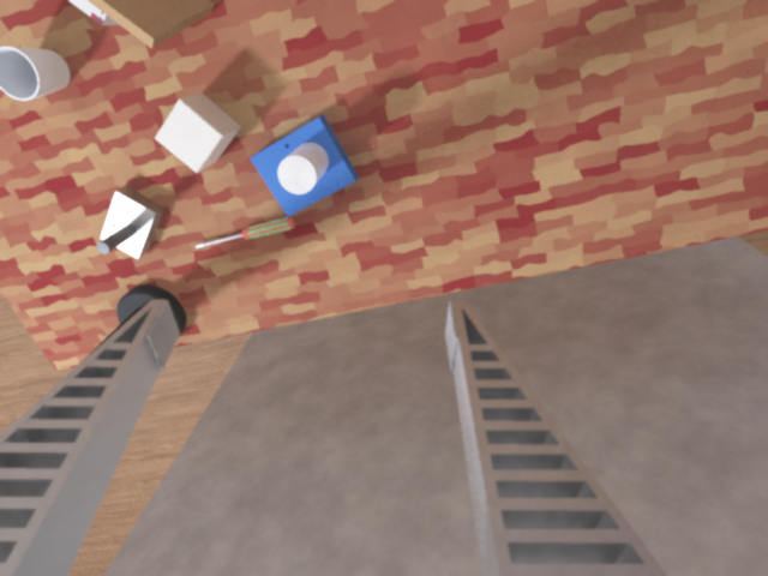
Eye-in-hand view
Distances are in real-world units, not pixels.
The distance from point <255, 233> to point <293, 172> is 14 centimeters.
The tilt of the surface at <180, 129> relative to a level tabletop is 0 deg.
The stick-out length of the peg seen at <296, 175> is 6 centimeters.
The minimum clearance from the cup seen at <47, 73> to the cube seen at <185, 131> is 12 centimeters.
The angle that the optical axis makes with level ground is 61 deg.
